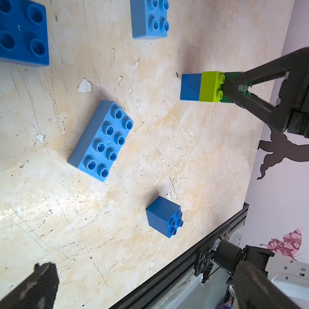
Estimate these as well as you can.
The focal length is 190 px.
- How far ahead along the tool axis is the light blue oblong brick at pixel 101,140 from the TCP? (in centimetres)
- ~9.7 cm
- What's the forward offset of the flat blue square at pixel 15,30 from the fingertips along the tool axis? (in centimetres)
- ~6.6 cm
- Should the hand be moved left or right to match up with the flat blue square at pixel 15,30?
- left
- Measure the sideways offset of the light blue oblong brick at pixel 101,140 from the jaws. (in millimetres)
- left by 37 mm
